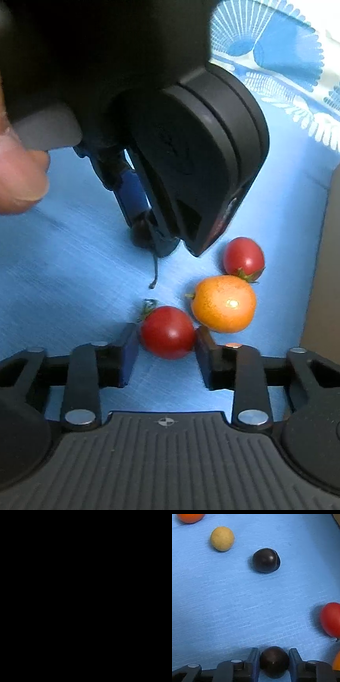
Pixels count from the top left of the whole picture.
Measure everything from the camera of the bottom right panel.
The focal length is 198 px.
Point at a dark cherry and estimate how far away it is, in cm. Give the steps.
Position in the image: (274, 661)
Edges: (274, 646), (274, 677)
Apparent span = 677 - 646 = 31 px
Actual span ~ 2.3 cm
Depth = focal length * actual span / apparent span = 198 * 2.3 / 31 = 14.7 cm
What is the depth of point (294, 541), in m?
0.22
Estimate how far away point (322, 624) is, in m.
0.18
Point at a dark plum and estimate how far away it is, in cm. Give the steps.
Position in the image: (266, 560)
Edges: (252, 565), (278, 556)
Apparent span = sqrt((278 - 252)**2 + (565 - 556)**2) = 28 px
Actual span ~ 2.8 cm
Depth = focal length * actual span / apparent span = 198 * 2.8 / 28 = 19.8 cm
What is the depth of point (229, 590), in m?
0.19
